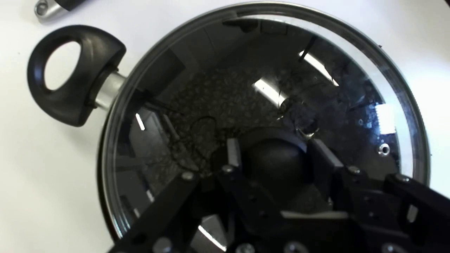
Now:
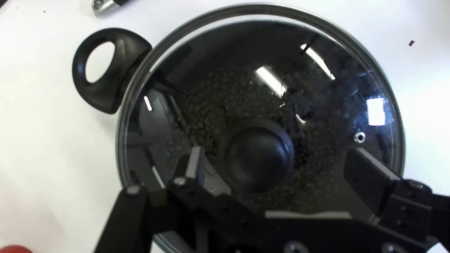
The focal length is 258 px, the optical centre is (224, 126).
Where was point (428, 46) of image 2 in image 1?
[397, 49]
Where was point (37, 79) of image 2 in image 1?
out of view
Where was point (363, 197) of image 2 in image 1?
on the gripper
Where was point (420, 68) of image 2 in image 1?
hidden
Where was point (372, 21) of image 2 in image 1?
hidden
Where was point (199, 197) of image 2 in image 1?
on the gripper
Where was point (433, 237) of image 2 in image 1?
on the gripper
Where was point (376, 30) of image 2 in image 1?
hidden
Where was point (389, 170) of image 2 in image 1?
moved
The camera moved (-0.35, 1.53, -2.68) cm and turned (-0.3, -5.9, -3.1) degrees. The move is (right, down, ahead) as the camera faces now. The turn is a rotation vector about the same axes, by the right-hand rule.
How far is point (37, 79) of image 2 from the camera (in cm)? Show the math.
In image 1: out of view, so can't triangulate
Estimated depth ~ 36.6 cm
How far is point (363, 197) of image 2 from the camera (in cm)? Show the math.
In image 1: it moves with the camera, so can't triangulate
Estimated depth ~ 14.0 cm
